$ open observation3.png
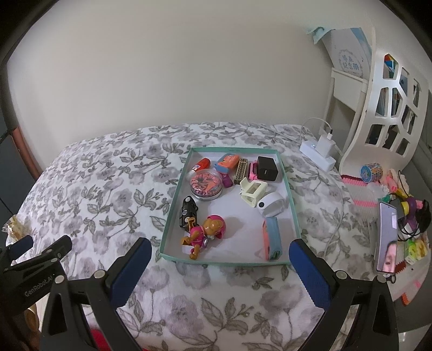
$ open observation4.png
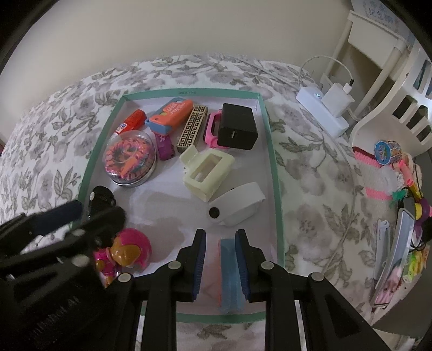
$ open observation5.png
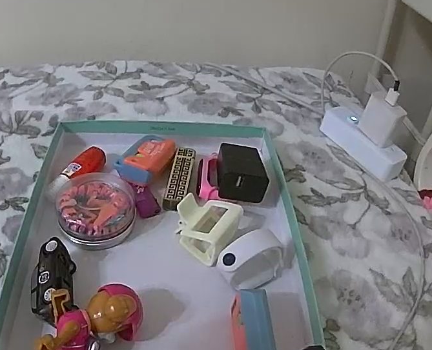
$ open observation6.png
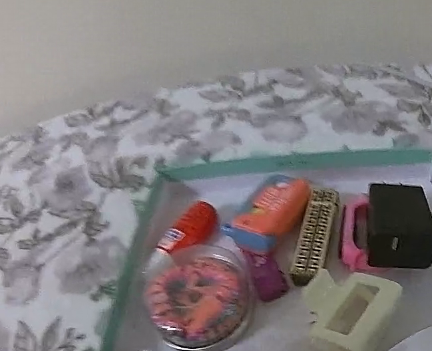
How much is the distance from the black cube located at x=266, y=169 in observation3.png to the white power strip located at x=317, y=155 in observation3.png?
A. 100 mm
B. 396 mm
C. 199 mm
C

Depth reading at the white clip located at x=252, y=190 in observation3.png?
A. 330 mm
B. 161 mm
A

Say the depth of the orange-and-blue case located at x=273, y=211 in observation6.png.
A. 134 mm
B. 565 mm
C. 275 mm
C

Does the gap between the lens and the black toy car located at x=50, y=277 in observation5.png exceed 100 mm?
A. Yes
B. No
A

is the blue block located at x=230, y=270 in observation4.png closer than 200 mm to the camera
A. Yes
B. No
A

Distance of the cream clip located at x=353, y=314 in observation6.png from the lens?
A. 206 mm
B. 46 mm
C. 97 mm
A

